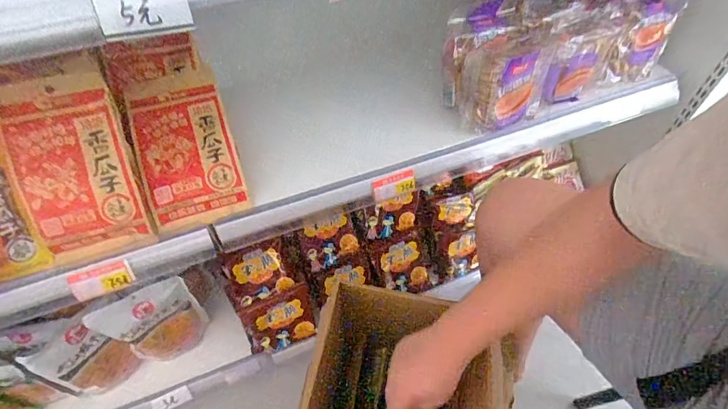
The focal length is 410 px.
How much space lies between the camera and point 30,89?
0.504 metres

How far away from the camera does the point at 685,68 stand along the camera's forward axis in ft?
2.711

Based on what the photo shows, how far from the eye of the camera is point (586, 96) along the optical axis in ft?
2.571

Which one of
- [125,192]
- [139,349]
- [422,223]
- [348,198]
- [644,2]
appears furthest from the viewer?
[422,223]

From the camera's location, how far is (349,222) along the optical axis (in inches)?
35.75

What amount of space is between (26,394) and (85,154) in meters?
0.554

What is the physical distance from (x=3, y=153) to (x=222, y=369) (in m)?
0.583

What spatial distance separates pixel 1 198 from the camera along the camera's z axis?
0.505m

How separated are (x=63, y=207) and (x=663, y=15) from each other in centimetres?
101.3

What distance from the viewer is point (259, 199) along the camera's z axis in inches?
33.26

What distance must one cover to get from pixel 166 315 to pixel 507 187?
2.156ft

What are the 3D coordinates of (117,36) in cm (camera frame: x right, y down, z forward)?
(-20.1, -13.7, 33.7)

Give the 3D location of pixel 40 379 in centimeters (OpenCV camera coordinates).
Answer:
(-55.0, 29.8, 70.4)

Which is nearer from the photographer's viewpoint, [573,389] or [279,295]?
[279,295]

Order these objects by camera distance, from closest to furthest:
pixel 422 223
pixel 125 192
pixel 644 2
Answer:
pixel 125 192 < pixel 644 2 < pixel 422 223

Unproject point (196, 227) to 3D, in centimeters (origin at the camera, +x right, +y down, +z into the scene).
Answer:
(-23.4, 3.2, 57.9)

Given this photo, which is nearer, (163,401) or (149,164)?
(149,164)

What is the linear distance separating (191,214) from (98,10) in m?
0.301

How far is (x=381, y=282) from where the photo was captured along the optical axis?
0.941m

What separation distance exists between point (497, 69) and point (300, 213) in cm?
36.6

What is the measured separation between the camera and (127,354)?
81.7cm

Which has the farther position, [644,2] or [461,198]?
[461,198]

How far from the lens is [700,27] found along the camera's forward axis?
2.570 ft
